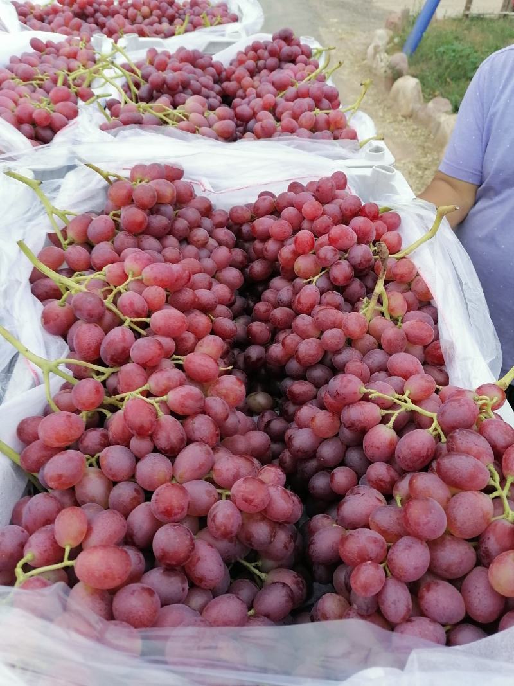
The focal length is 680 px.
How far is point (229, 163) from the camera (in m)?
0.970
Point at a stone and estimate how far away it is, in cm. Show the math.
Pixel: (407, 95)
Opposite edges: (405, 116), (408, 74)
Size in pixels = √((408 − 405)² + (116 − 74)²) = 42 px
Real size ≈ 16.0 cm
Depth = focal length × real size ÷ size in pixels = 680 × 16.0 ÷ 42 = 259.0 cm
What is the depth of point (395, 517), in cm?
60.5
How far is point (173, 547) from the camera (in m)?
0.588
